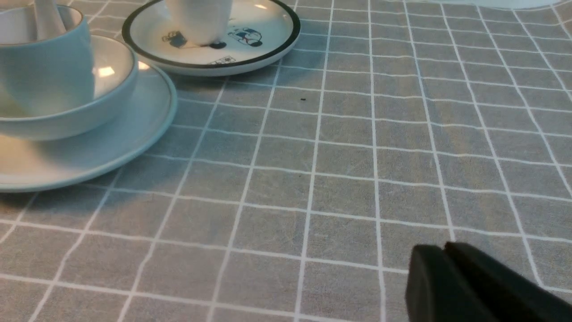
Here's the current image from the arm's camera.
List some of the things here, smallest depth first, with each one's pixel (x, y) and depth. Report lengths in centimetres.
white cup: [55, 75]; 28.4 cm
white plate with black rim: [260, 33]; 47.1 cm

